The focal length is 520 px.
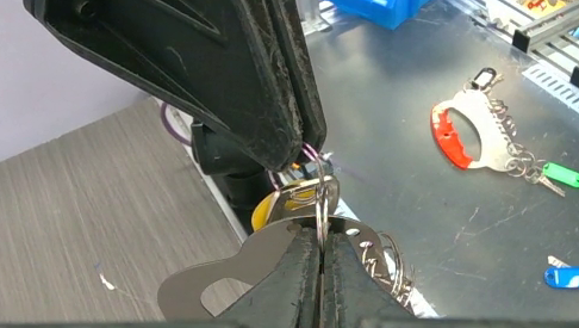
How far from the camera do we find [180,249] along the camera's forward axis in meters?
0.61

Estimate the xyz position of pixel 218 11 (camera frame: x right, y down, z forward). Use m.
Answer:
(-0.017, -0.038, 0.131)

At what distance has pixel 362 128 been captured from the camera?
0.70m

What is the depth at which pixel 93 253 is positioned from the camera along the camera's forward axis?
2.044ft

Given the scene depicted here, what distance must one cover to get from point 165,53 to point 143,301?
47.6cm

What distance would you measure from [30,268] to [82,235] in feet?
0.22

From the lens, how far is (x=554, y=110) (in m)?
0.66

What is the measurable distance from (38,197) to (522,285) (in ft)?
1.99

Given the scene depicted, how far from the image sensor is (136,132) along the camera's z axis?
0.76 meters

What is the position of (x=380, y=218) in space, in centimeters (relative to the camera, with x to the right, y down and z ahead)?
(10.7, 6.4, 59.3)

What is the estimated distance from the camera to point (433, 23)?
0.83m

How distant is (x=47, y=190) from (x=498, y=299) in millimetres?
580

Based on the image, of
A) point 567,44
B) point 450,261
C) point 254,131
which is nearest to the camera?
point 254,131

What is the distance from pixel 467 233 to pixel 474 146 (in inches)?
5.26

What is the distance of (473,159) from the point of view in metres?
0.63

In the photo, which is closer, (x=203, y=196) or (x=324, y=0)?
(x=203, y=196)

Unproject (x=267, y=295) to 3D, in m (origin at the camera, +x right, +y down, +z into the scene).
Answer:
(-0.004, 0.024, 0.094)

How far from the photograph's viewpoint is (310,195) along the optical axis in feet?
0.48

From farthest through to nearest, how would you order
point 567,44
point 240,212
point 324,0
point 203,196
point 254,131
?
point 324,0, point 567,44, point 203,196, point 240,212, point 254,131

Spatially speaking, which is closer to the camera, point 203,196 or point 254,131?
point 254,131

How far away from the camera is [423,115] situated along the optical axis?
0.69 m
